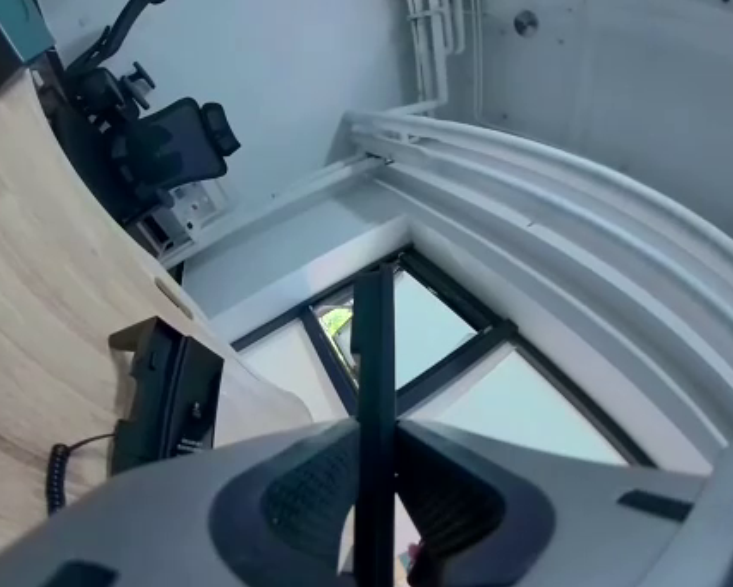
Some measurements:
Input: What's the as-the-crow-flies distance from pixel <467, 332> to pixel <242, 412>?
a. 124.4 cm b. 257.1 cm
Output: a
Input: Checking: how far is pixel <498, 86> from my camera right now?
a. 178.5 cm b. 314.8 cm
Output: a
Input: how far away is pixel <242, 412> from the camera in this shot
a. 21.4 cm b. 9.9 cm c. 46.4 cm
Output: c
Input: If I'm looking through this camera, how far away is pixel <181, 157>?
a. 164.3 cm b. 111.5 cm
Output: b
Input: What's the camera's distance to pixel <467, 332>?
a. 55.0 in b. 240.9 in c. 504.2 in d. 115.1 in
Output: a
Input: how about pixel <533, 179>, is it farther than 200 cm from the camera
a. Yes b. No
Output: b
